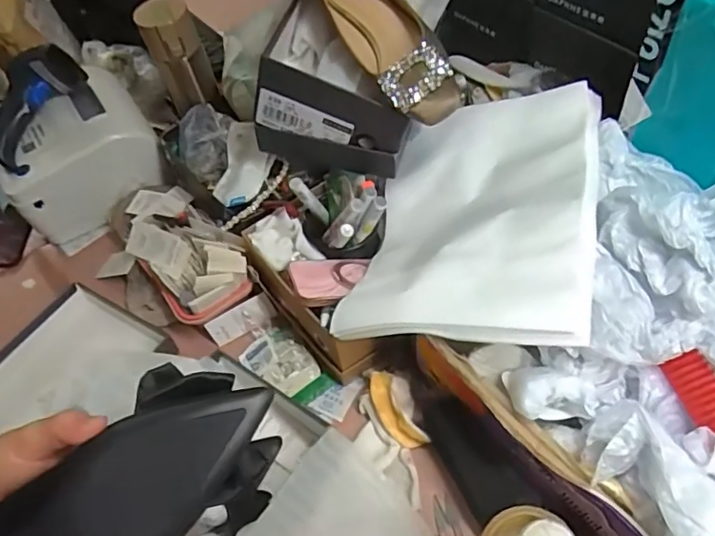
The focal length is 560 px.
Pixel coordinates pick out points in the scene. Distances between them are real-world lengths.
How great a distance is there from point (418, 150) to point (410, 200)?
0.203ft

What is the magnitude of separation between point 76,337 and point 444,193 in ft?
1.557

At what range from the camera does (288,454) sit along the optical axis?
599 millimetres

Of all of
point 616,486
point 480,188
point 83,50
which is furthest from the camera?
point 83,50

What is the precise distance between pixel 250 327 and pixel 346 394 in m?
0.145

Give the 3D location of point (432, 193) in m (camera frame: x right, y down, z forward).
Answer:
(0.087, -0.086, 0.646)

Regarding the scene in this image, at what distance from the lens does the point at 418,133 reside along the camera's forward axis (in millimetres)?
662

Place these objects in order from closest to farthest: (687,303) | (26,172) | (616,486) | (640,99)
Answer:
(616,486) → (687,303) → (640,99) → (26,172)

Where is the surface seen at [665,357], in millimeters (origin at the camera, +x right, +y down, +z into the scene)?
(254, 73, 447)

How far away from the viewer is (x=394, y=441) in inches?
23.31

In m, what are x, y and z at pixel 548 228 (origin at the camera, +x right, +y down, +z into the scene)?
(0.179, -0.037, 0.516)

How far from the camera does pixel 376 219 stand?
24.24 inches

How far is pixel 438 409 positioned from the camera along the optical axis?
0.570 metres

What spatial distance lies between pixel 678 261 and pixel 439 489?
0.320 metres

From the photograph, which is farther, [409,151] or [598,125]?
[409,151]

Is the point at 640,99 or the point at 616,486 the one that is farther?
the point at 640,99

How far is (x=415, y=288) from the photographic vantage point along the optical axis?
0.522 m

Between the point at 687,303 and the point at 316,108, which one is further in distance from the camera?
the point at 316,108

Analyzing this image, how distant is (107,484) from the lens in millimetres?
310

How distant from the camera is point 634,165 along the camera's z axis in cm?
55.6

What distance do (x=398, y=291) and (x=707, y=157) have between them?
317 millimetres

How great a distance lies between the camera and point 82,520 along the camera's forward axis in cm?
30.7

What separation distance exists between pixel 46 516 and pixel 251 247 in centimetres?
37.6
